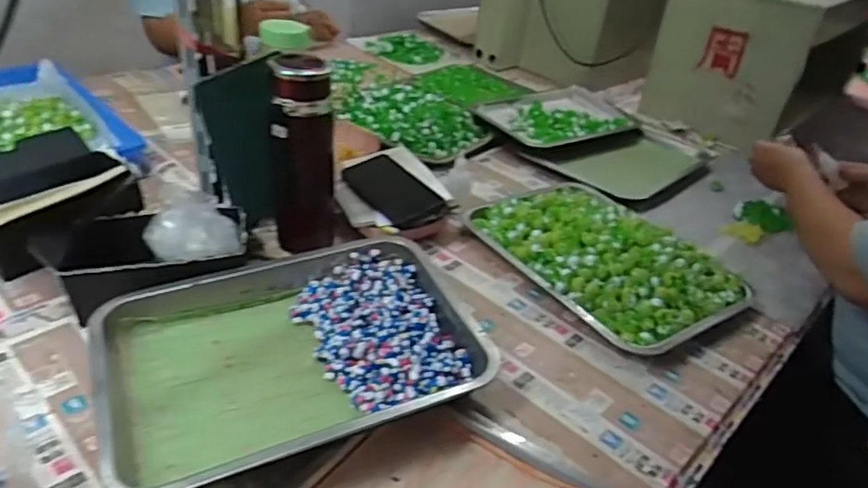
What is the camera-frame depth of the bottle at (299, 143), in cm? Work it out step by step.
Edges: (301, 54), (304, 253)
Actual size parallel to the image plane ~ 23.5 cm
Size in pixels = sqrt((304 - 301)**2 + (253 - 54)**2) = 199 px
Focal length ~ 610 px
Distance from the camera = focal length * actual size / size in pixels = 610 * 23.5 / 199 = 72.0 cm
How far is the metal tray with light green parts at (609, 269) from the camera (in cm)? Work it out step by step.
Edges: (466, 219), (751, 300)
Actual size parallel to the image plane ~ 39.3 cm
Size in pixels = sqrt((751 - 466)**2 + (300 - 219)**2) = 296 px
Distance from the camera = focal length * actual size / size in pixels = 610 * 39.3 / 296 = 81.0 cm
